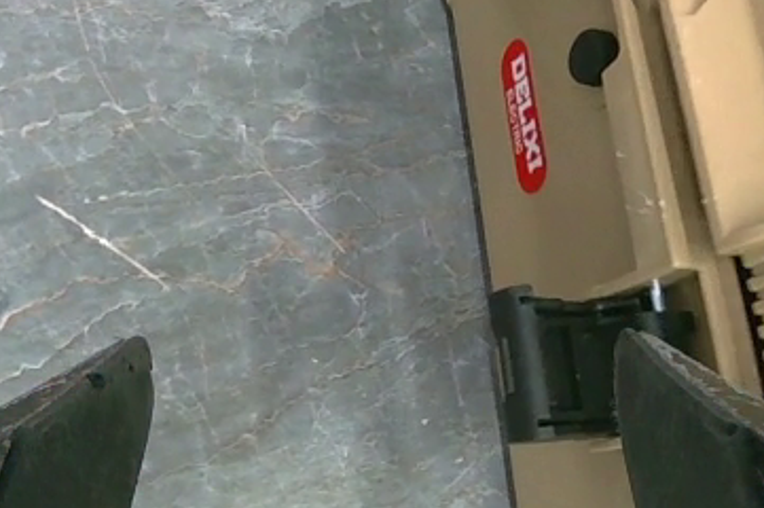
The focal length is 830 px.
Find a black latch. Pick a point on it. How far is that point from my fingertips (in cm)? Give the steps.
Where the fingertips would meet: pixel (382, 362), depth: about 14.9 cm
Black latch: pixel (553, 343), depth: about 28.3 cm
Forward = object depth - fingertip depth = 28.3 - 14.9 = 13.4 cm
Right of the fingertips: about 5.7 cm
Down from the fingertips: about 1.2 cm
Straight-line distance = sqrt(forward^2 + right^2 + down^2) = sqrt(13.4^2 + 5.7^2 + 1.2^2) = 14.6 cm
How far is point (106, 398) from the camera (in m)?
0.124
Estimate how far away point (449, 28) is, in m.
0.487
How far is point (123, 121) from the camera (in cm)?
38.8
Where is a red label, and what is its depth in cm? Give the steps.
Location: (519, 89)
Opposite edges: (511, 44), (536, 192)
Size in the image = sqrt((536 - 511)^2 + (192 - 44)^2) = 150 px
Real size: about 7.4 cm
Distance from the camera = focal length * real size / size in the image = 830 * 7.4 / 150 = 40.9 cm
